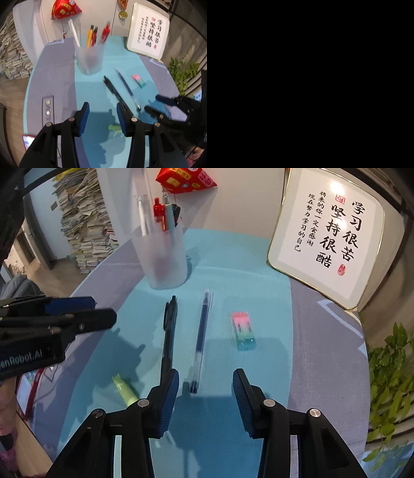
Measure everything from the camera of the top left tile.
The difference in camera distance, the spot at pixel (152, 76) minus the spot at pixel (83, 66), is 0.057 m.
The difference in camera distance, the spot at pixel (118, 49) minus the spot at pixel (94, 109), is 0.124 m.
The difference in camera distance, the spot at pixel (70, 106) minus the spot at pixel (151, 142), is 0.121 m.
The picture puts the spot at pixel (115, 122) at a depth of 0.164 m.
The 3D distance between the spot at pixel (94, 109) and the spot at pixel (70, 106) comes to 0.056 m.
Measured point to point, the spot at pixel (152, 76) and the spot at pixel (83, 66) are 0.236 m apart.
